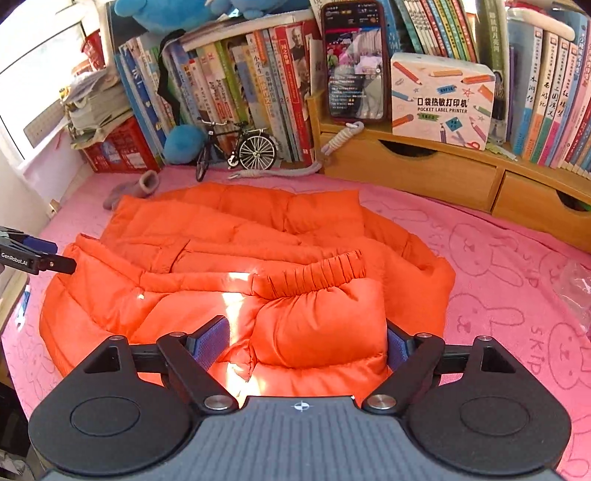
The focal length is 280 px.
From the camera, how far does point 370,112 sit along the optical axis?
0.30m

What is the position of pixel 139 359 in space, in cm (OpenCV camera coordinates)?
(-5.2, 3.8, 7.5)

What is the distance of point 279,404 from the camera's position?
0.179ft

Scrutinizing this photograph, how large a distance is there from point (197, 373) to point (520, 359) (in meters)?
0.28

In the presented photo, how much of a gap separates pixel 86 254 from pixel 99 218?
0.30 metres

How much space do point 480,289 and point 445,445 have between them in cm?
26.6

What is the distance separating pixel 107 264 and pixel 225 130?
0.31 m

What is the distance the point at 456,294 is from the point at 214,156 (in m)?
0.42

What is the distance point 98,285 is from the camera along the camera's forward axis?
213mm

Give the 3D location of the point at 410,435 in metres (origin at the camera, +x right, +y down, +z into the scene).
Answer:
(0.023, 0.039, 0.042)

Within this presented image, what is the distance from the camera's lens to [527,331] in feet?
0.65

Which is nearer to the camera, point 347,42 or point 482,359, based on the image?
point 482,359

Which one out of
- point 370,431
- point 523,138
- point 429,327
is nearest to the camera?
point 370,431

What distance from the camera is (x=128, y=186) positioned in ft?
1.62

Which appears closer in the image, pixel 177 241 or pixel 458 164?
pixel 177 241

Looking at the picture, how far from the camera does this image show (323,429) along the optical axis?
0.05 metres

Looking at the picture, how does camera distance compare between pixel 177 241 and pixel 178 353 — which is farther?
pixel 177 241

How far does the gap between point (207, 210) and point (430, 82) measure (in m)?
0.27

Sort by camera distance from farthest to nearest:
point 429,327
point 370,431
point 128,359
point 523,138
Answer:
point 523,138 > point 429,327 > point 128,359 > point 370,431

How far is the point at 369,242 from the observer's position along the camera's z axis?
0.21 meters

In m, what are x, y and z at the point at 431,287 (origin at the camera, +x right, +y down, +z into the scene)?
(0.099, 0.034, 0.183)

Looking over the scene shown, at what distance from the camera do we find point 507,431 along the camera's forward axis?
3.4 centimetres

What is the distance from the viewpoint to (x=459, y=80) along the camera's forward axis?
0.691ft
